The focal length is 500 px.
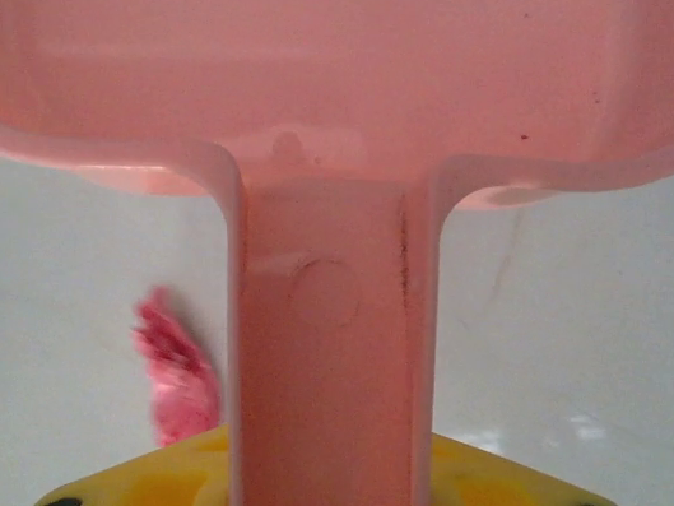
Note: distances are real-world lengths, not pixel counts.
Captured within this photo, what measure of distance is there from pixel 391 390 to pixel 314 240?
0.023m

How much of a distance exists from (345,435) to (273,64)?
0.076 metres

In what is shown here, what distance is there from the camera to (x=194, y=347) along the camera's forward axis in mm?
243

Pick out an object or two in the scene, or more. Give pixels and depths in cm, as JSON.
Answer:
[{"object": "pink scrap", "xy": [177, 371], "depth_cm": 23.0}, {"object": "pink dustpan", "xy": [324, 91], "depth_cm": 10.3}]

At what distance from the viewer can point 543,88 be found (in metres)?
0.107

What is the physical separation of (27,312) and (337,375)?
25.7 centimetres

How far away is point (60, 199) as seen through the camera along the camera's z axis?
0.831 feet

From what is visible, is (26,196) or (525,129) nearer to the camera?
(525,129)

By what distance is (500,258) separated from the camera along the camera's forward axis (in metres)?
0.224

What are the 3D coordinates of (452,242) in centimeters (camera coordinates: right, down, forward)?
(5.2, -0.4, 22.7)

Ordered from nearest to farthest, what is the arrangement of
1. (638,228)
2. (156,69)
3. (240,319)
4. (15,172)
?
1. (240,319)
2. (156,69)
3. (638,228)
4. (15,172)

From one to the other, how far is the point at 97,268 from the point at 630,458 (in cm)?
27.0

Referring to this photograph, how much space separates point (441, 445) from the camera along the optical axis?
0.259 feet

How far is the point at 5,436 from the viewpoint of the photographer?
27.2cm

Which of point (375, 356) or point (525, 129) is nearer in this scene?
point (375, 356)

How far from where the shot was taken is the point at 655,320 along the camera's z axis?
217mm

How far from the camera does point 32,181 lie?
25.5 centimetres

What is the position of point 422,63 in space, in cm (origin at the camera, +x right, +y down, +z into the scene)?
(1.8, -3.9, 10.5)
